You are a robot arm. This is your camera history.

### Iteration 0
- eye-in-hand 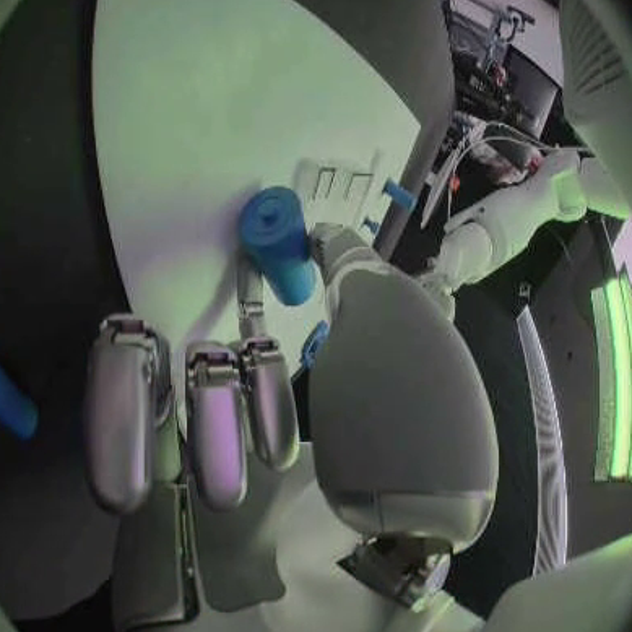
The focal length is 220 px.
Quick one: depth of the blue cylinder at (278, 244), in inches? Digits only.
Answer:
4.2
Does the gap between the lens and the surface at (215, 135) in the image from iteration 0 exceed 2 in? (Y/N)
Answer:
Y

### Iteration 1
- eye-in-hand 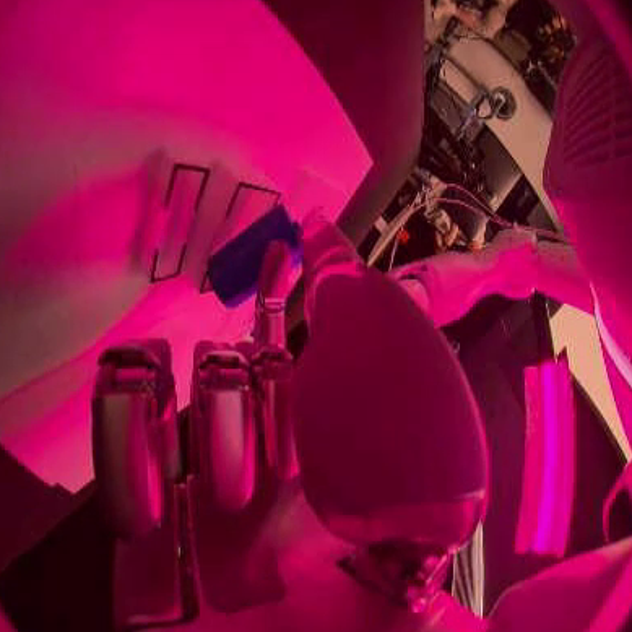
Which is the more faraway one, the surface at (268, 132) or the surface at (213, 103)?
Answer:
surface at (268, 132)
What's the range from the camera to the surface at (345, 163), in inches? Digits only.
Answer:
8.6
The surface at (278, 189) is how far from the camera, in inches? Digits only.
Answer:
6.2
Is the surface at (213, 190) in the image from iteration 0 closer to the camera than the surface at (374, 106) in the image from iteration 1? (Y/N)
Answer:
Y

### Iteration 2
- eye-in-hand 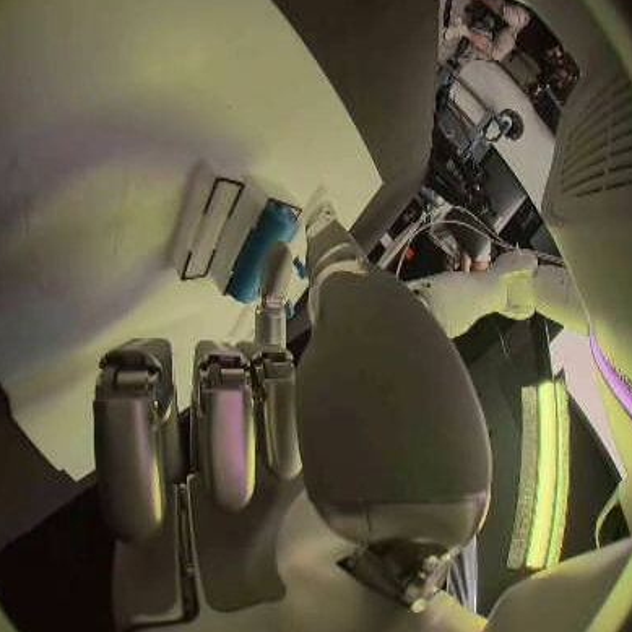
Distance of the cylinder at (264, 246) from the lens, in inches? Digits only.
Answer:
5.2

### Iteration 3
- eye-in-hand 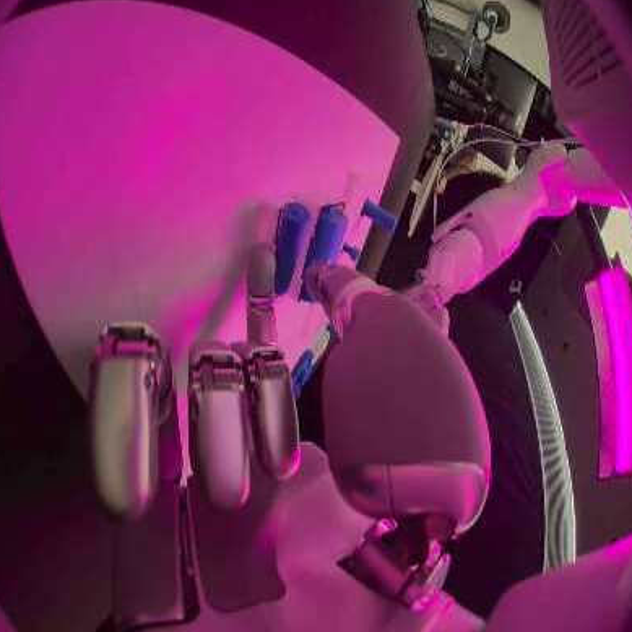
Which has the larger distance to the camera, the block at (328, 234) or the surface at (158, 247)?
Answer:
block at (328, 234)
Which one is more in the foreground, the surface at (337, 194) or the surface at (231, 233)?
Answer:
surface at (231, 233)
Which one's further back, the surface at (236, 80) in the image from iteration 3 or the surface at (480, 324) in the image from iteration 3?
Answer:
surface at (480, 324) in the image from iteration 3
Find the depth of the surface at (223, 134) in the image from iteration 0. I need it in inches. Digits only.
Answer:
2.9
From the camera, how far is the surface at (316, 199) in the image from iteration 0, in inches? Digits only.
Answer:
5.5
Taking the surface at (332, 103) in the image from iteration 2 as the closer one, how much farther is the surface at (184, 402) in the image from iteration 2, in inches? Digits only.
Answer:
6.4
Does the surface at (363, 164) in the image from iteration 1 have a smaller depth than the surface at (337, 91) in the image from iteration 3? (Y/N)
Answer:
N
